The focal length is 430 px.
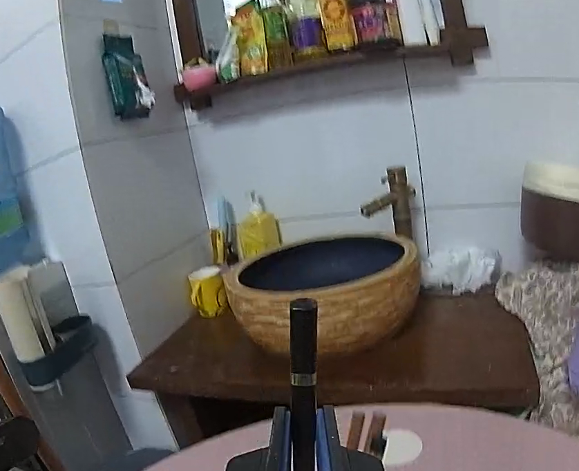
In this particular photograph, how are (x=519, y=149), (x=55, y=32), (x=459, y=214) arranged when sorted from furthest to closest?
(x=459, y=214) → (x=519, y=149) → (x=55, y=32)

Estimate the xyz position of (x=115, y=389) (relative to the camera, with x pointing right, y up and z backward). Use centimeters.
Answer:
(-43.9, -36.8, -94.7)

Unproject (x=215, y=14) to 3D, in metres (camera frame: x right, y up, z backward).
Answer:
(-0.200, 0.612, -1.044)

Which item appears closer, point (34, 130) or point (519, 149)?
point (34, 130)

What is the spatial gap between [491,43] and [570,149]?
30.0 cm

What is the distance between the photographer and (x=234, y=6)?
1.025 meters

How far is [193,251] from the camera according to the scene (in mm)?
1107

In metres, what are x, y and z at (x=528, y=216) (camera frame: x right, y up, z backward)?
(0.477, 0.055, -0.763)

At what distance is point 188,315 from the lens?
3.459 feet

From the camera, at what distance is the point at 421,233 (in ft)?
3.290

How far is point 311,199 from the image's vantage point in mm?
1074

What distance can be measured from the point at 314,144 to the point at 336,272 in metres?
0.322

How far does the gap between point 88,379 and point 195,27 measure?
93.3 centimetres

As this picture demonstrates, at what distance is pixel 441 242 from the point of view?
989mm

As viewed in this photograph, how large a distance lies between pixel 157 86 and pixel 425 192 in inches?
28.14

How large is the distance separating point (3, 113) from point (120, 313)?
1.824ft

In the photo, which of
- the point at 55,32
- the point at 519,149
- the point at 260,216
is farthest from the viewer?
the point at 260,216

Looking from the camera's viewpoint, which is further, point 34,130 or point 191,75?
point 191,75

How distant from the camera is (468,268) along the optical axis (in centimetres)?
91.1

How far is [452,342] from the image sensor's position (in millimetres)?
704

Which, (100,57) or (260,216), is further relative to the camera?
(260,216)

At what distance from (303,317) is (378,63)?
3.123 ft

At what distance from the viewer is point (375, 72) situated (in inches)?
37.01
